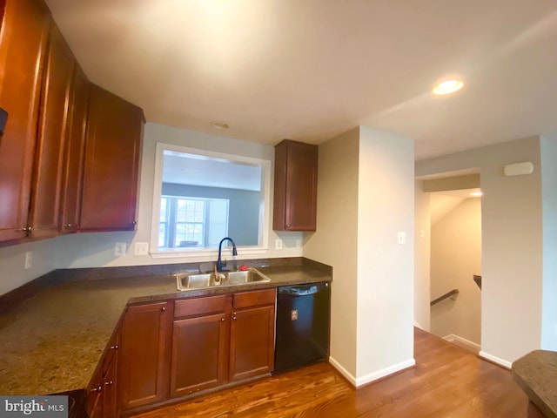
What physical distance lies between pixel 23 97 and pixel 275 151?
2111 millimetres

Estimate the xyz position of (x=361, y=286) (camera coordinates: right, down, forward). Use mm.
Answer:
(746, 691, 2043)

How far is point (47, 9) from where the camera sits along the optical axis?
3.21 ft

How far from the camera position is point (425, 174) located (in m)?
3.14

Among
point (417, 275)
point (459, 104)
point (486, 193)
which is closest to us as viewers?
point (459, 104)

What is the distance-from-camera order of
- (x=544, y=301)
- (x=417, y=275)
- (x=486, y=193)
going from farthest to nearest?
(x=417, y=275) > (x=486, y=193) > (x=544, y=301)

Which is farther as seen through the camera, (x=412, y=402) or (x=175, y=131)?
(x=175, y=131)

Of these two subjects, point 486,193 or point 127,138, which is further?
point 486,193

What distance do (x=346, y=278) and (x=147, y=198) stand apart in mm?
2041

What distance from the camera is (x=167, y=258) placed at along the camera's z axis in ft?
7.22

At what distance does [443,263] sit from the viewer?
13.7 feet

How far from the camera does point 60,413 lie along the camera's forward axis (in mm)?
708

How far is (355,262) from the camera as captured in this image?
6.72 ft

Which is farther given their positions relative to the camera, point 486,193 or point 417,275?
point 417,275

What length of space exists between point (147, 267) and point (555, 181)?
4078 mm

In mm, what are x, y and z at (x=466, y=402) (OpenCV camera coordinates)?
(1501, 1550, 1822)

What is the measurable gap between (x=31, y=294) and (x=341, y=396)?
2408 millimetres

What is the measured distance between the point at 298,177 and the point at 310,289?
1.18 metres

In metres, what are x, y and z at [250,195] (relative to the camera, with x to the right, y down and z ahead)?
(-0.92, -0.44, 7.41)

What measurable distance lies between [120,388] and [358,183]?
2.34 m

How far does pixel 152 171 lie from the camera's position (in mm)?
2193

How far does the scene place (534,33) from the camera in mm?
1030

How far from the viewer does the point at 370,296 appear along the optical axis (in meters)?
2.09
